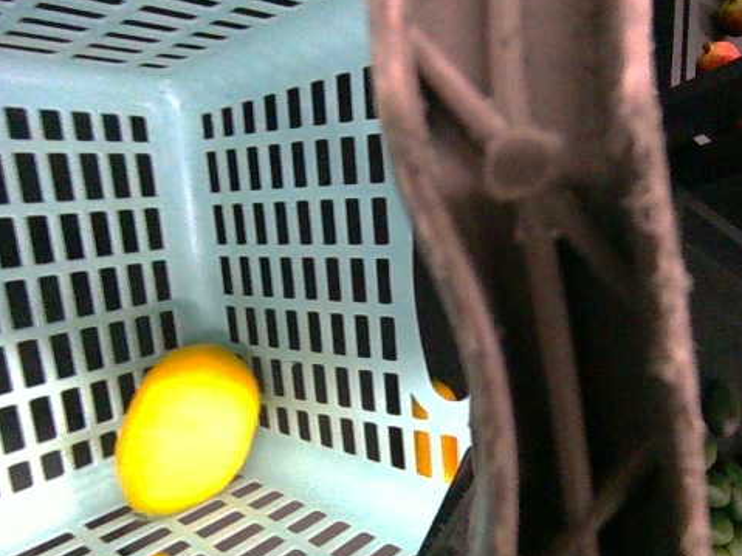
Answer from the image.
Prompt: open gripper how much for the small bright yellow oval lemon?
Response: Around 61 millimetres, I'd say.

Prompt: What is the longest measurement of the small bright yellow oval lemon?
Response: It's 85 millimetres long.

